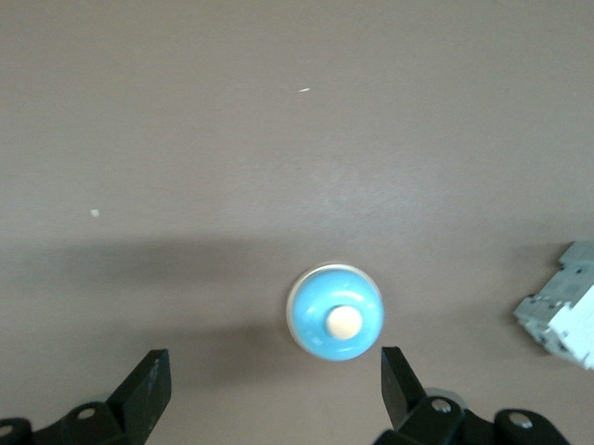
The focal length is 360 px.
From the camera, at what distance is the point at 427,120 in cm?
25.9

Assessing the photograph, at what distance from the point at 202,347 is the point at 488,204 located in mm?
228

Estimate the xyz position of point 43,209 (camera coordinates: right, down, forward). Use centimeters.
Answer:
(-17.2, -1.0, 23.9)

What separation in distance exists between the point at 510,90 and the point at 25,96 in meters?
0.34

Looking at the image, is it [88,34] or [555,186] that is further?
[555,186]

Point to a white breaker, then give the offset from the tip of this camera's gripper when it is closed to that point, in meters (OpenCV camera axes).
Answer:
[565,316], offset (0.181, 0.000, 0.064)

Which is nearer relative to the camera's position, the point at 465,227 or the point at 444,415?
the point at 444,415

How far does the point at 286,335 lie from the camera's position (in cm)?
25.0

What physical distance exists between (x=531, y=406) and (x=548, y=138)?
19.9 cm

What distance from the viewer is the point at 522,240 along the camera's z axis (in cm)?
26.3

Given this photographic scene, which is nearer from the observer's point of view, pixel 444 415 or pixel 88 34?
pixel 444 415

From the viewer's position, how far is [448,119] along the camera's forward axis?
26.1 centimetres

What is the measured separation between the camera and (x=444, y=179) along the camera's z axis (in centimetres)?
26.0

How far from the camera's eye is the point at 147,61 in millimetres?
246

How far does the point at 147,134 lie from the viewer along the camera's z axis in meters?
0.24

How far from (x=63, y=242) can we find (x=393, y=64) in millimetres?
262

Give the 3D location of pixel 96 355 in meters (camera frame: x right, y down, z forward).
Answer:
(-0.137, 0.089, 0.240)

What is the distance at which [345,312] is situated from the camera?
0.693ft
